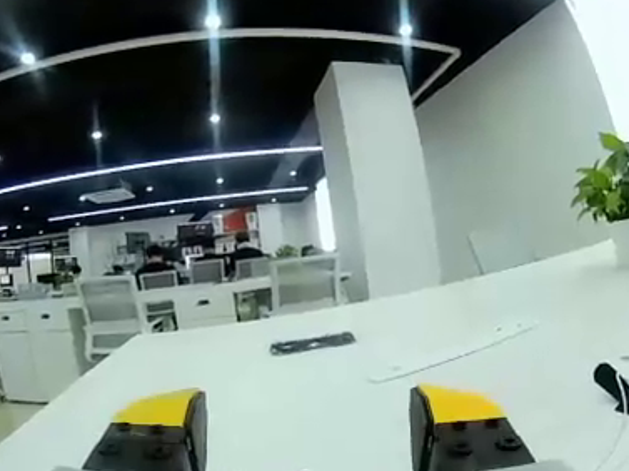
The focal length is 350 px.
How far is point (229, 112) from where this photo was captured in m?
3.857

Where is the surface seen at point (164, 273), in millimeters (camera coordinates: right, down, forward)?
(-1790, 456, 3971)

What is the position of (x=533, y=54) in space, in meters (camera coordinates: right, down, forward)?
(1.775, -1.437, 2.183)

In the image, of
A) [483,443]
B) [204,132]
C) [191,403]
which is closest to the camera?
[483,443]

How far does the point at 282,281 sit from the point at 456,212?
7.049ft

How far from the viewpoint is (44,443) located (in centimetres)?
22.1

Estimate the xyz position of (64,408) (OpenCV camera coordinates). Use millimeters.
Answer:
(-302, 214, 315)

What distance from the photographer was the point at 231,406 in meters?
0.344

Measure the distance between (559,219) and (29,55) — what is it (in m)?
4.478

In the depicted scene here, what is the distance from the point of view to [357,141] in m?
2.932

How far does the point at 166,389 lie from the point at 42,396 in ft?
8.398

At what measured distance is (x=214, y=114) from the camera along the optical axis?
3.816 m

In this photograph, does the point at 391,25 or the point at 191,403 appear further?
the point at 391,25

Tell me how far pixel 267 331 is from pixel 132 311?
5.915 feet

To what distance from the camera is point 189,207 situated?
4936 mm

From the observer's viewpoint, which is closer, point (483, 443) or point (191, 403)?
point (483, 443)

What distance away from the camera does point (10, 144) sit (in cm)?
315.0

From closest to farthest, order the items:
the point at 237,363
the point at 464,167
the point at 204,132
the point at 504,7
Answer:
the point at 237,363 → the point at 504,7 → the point at 464,167 → the point at 204,132

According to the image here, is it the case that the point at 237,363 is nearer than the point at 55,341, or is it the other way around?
the point at 237,363

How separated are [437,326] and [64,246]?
5746 millimetres

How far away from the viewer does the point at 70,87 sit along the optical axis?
8.722 feet

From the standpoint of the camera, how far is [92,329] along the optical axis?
2004 millimetres

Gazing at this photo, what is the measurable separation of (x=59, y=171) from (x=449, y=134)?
5.241 meters
